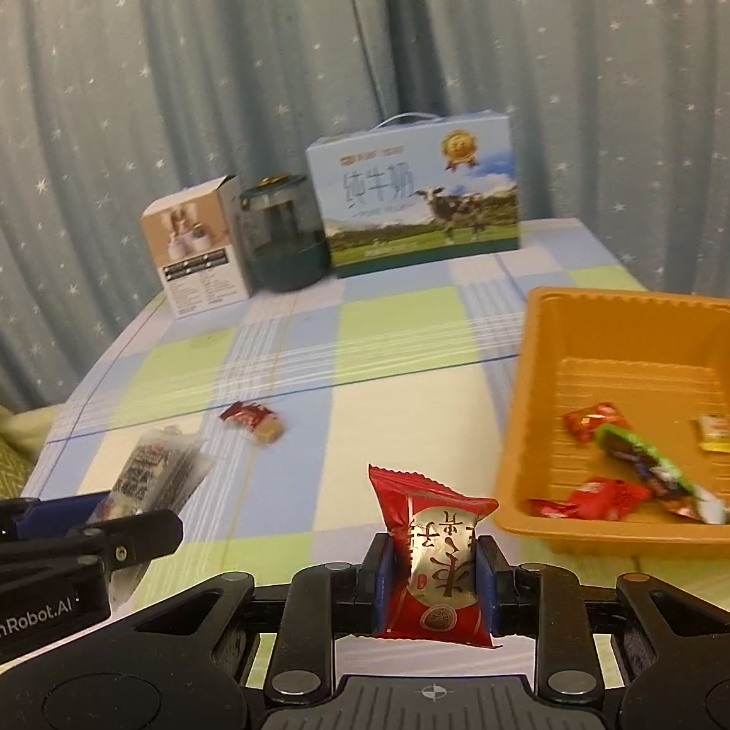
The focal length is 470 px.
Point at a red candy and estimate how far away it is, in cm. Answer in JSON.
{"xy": [429, 522], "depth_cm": 13.6}
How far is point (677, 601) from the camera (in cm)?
7.7
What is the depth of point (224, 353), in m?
0.544
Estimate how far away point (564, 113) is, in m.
0.661
